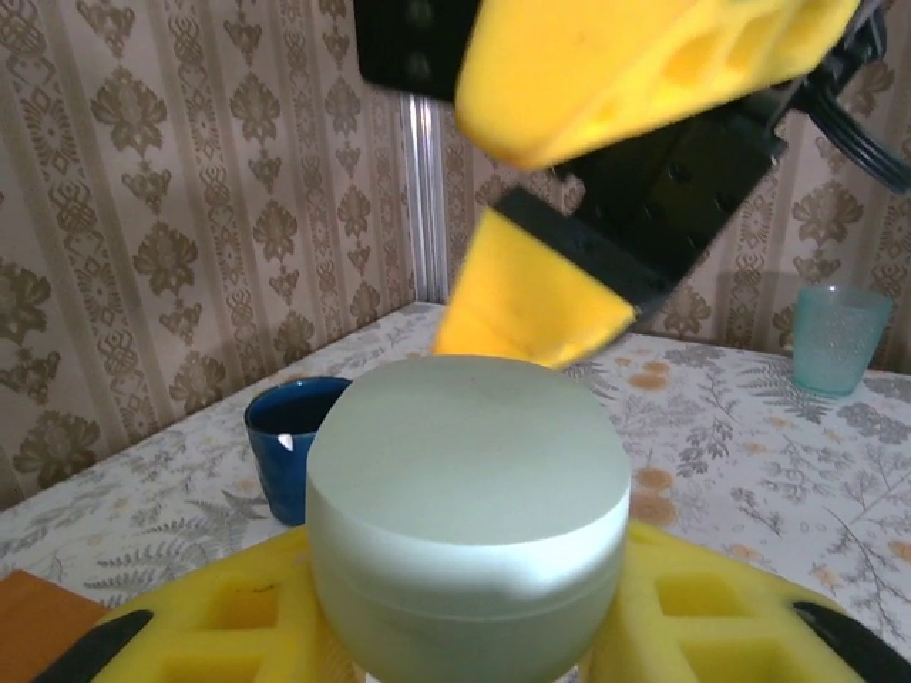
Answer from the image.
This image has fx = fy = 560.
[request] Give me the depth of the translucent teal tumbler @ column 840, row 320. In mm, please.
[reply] 520 millimetres
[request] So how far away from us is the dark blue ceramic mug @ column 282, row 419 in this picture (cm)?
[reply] 43.2 centimetres
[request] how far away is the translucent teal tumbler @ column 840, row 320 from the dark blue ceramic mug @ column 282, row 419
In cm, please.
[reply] 51.3 centimetres
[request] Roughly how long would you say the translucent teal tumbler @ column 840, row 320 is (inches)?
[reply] 4.4 inches
